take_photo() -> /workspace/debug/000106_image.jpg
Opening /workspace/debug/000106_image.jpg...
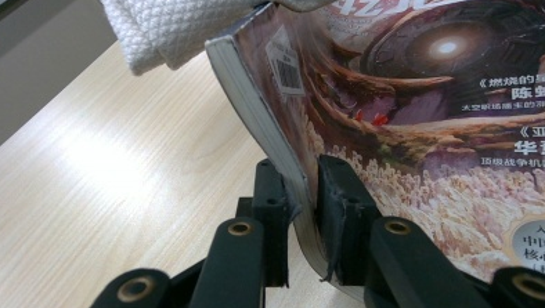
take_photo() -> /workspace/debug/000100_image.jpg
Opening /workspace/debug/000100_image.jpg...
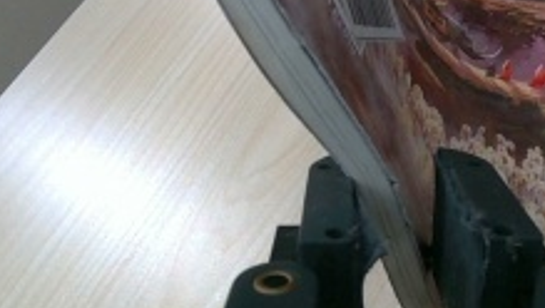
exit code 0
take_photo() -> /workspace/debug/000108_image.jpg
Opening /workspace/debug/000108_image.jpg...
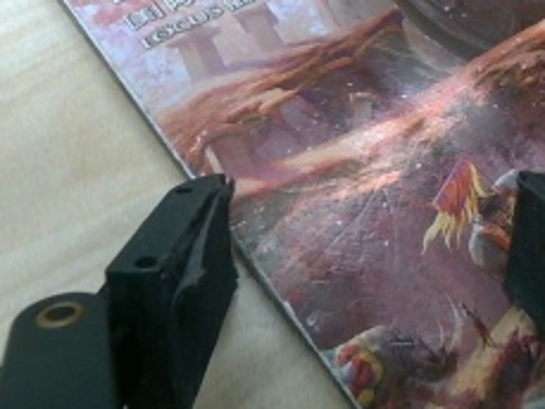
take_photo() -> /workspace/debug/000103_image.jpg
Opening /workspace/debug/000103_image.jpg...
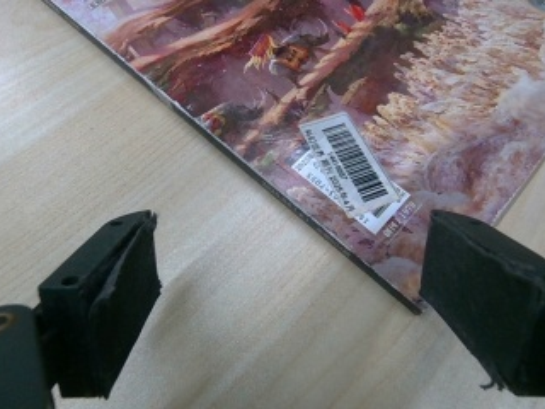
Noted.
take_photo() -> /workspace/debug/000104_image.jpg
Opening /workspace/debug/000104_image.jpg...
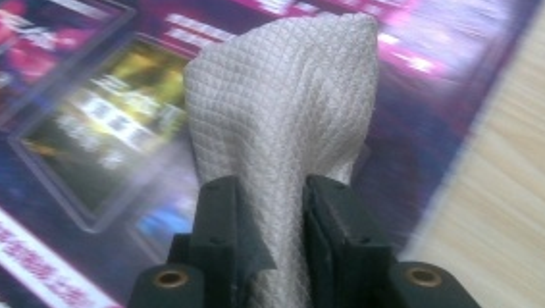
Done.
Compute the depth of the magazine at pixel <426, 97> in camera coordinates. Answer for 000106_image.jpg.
The magazine at pixel <426, 97> sits about 161 mm away.
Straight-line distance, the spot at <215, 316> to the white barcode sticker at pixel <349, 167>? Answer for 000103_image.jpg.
66 mm or so.
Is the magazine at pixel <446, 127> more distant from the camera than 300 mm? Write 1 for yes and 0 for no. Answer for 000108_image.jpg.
0
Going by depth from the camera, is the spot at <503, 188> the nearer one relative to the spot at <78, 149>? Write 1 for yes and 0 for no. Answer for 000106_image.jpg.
1
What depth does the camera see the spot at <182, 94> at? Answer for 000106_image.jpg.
Maybe 291 mm.
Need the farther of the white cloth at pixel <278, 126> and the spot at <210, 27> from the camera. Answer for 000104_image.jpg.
The spot at <210, 27>.
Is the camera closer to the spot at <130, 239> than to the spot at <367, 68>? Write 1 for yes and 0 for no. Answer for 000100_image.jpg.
0
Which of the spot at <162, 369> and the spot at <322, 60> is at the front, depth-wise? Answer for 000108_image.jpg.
The spot at <162, 369> is nearer the lens.
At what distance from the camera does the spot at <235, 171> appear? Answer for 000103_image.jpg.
The camera is 133 mm from the spot at <235, 171>.
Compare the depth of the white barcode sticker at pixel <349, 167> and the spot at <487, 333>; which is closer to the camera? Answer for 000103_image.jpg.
It looks like the spot at <487, 333> is nearer.
